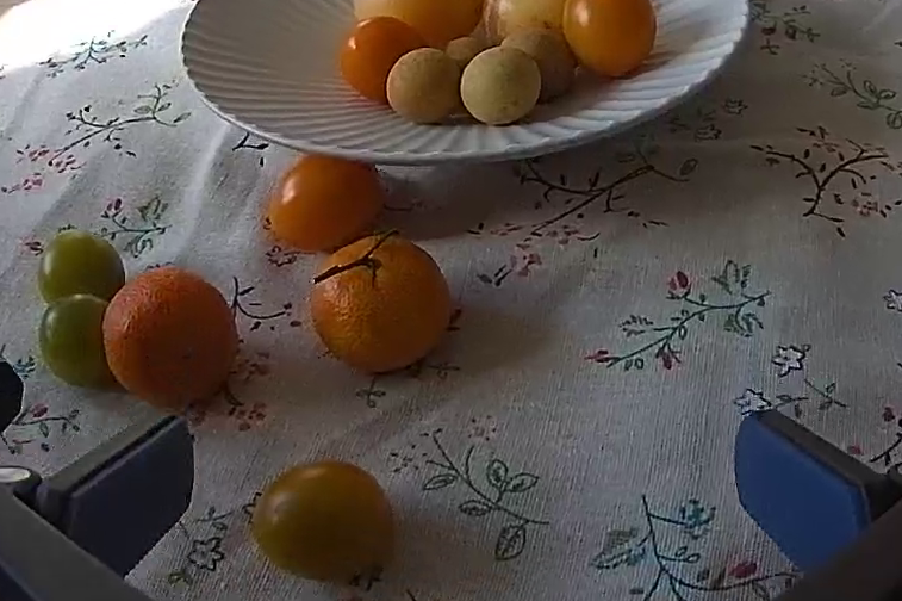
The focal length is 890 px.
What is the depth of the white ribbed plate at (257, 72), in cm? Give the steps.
Physical span ≈ 20.4 cm
Opposite edges: (180, 51), (751, 1)
Span in pixels = √((751 - 180)² + (51 - 1)²) = 573 px
Depth = focal length · physical span / span in pixels = 890 · 20.4 / 573 = 31.7 cm
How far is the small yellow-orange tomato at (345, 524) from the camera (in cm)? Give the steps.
Physical span ≈ 3.2 cm
Opposite edges: (256, 505), (396, 536)
Span in pixels = √((396 - 256)² + (536 - 505)²) = 143 px
Depth = focal length · physical span / span in pixels = 890 · 3.2 / 143 = 19.9 cm
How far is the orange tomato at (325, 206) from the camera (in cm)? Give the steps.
Physical span ≈ 3.5 cm
Opposite edges: (270, 197), (381, 216)
Span in pixels = √((381 - 270)² + (216 - 197)²) = 113 px
Depth = focal length · physical span / span in pixels = 890 · 3.5 / 113 = 27.6 cm
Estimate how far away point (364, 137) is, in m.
0.271
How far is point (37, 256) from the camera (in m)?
0.285
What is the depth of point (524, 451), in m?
0.216
